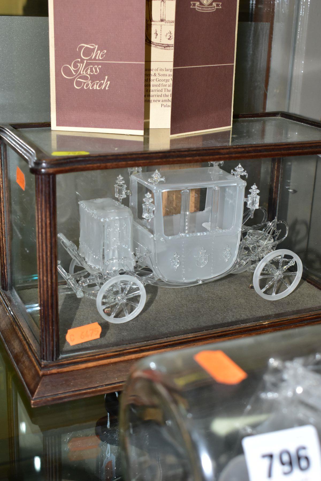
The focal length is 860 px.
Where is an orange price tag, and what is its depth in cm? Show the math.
Pixel: (220, 367)
Opposite edges: (196, 354), (243, 380)
Apparent size = √((243 − 196)² + (380 − 354)²) = 54 px
Actual size ≈ 2.8 cm
Depth = focal length × actual size ÷ apparent size = 860 × 2.8 ÷ 54 = 44.6 cm
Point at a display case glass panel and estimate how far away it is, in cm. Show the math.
Pixel: (21, 239)
Opposite edges: (11, 149), (37, 338)
Apparent size = √((37 − 11)² + (338 − 149)²) = 191 px
Actual size ≈ 13.9 cm
Depth = focal length × actual size ÷ apparent size = 860 × 13.9 ÷ 191 = 62.6 cm
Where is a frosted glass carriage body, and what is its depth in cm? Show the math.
Pixel: (198, 229)
Opposite edges: (159, 278), (224, 171)
Apparent size = √((224 − 159)² + (278 − 171)²) = 125 px
Actual size ≈ 9.4 cm
Depth = focal length × actual size ÷ apparent size = 860 × 9.4 ÷ 125 = 64.7 cm
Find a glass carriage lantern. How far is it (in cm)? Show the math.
Pixel: (252, 199)
Opposite edges: (251, 218), (254, 183)
Apparent size = √((254 − 251)² + (218 − 183)²) = 35 px
Actual size ≈ 2.7 cm
Depth = focal length × actual size ÷ apparent size = 860 × 2.7 ÷ 35 = 66.3 cm
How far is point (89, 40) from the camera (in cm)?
60.0
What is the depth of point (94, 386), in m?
0.583
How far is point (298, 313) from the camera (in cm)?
66.0
